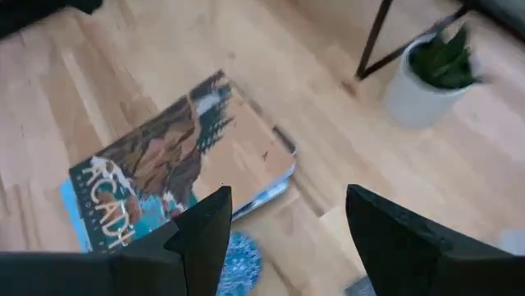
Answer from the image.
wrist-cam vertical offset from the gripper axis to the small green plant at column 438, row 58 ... up 4.8 cm
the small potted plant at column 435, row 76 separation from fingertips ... 23.1 cm
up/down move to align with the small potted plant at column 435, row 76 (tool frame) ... up 3.2 cm
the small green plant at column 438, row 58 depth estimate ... 26.0 cm
